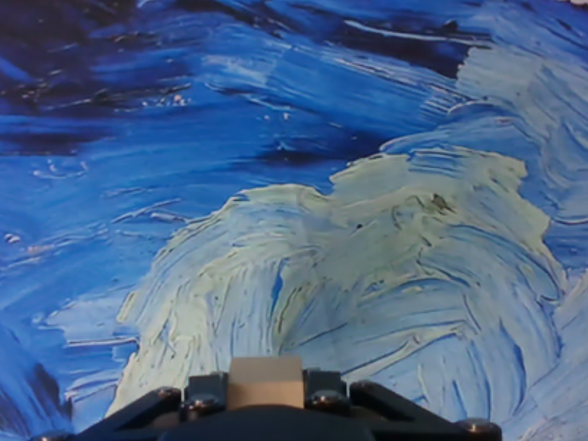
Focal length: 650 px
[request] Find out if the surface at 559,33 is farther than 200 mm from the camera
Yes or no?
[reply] Yes
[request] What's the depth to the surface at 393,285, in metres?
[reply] 0.300
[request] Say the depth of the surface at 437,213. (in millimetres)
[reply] 296
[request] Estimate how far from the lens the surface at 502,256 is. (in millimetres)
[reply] 301
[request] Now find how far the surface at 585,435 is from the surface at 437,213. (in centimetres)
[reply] 13.0
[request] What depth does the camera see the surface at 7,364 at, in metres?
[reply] 0.295
